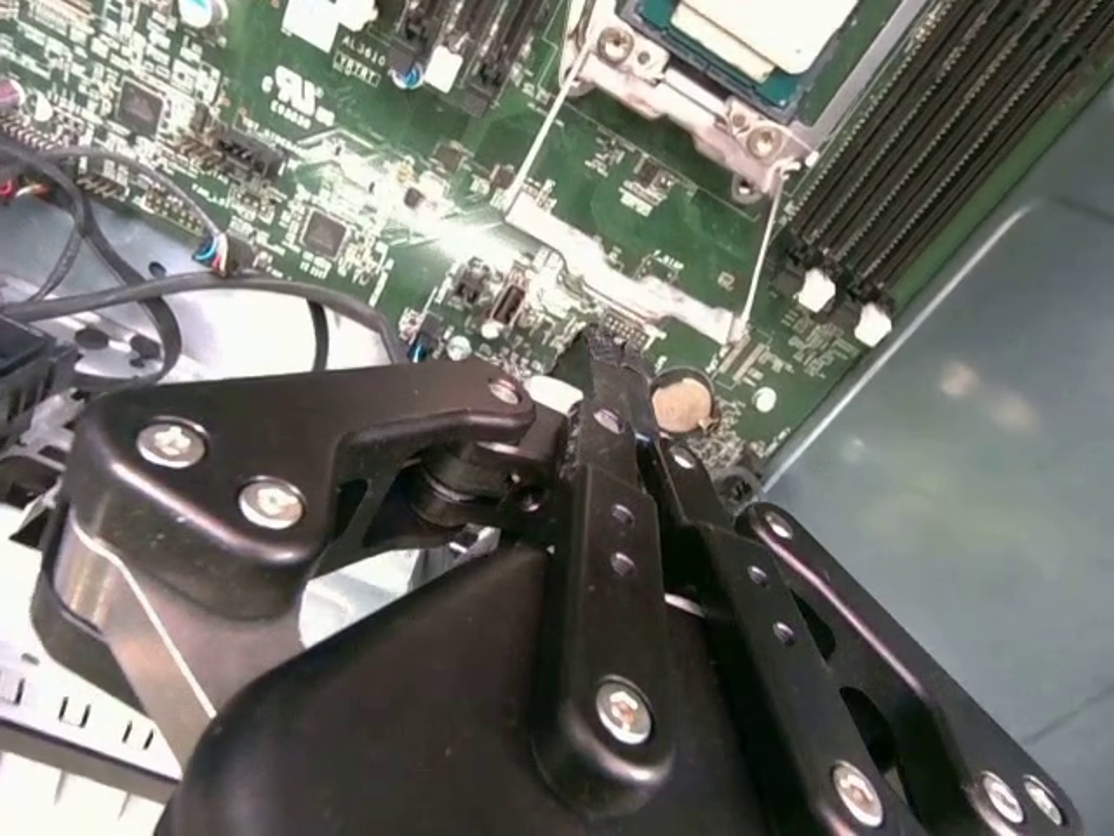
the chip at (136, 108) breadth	1.2 centimeters
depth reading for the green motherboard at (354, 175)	19.8 centimeters
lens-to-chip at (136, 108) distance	19.1 centimeters
